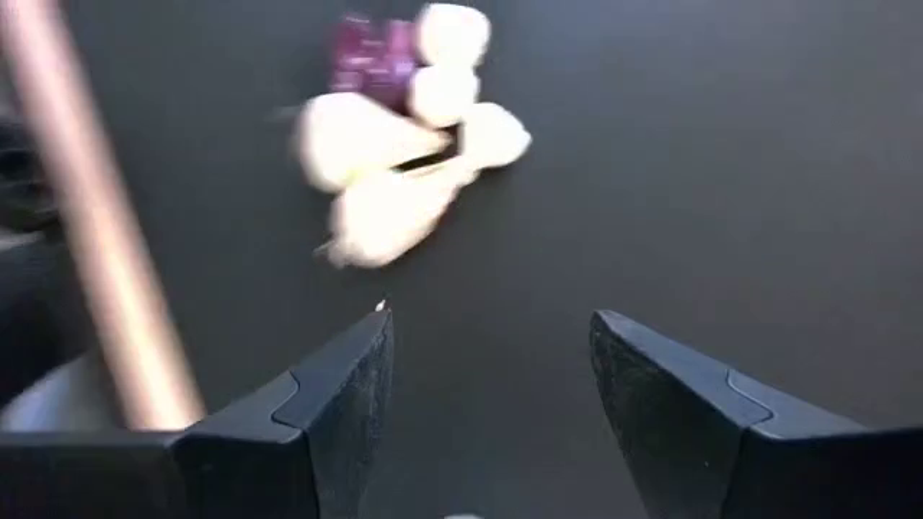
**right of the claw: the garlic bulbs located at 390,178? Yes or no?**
no

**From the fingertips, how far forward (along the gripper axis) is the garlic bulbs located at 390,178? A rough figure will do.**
approximately 0.13m

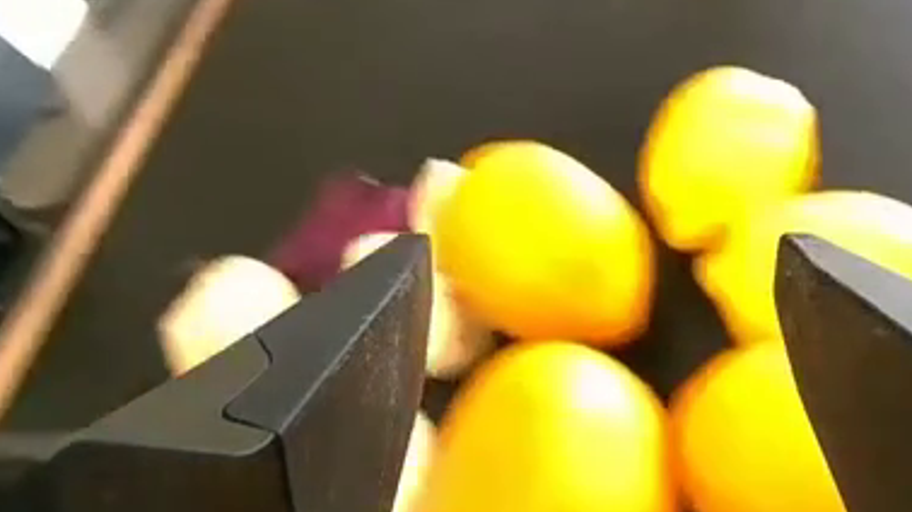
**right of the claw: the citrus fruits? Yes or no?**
no

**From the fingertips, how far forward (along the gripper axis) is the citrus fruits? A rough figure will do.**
approximately 0.11m

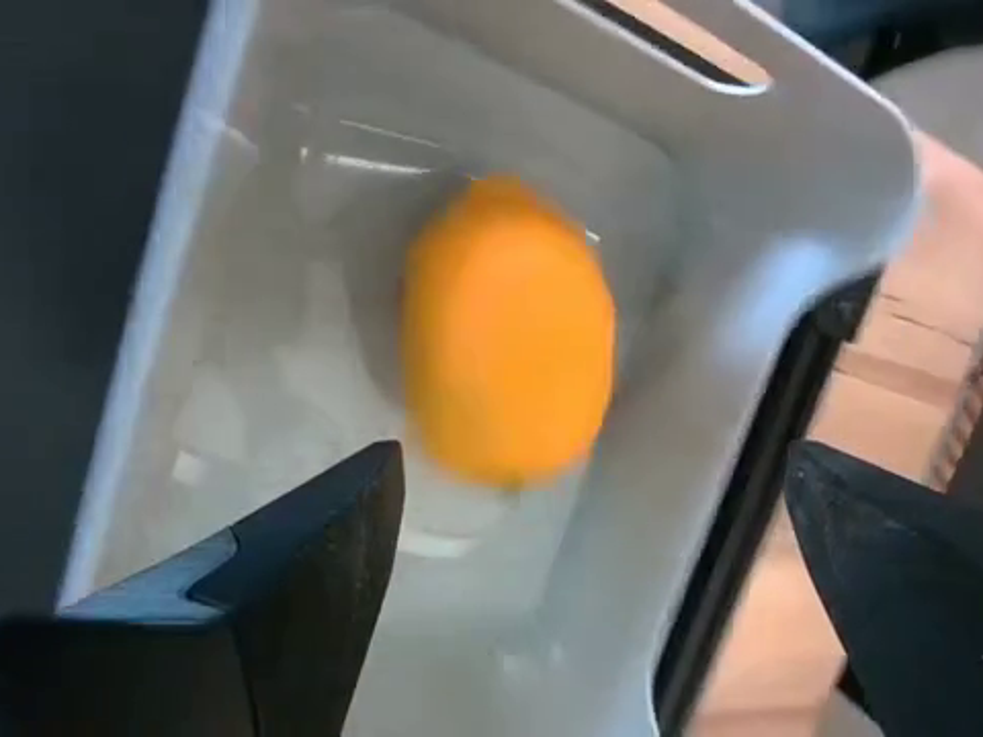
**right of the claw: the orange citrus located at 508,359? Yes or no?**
no

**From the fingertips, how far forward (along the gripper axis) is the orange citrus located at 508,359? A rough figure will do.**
approximately 0.07m

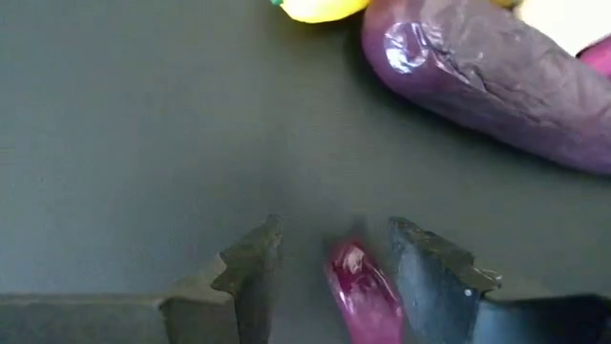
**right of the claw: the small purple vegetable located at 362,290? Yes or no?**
yes

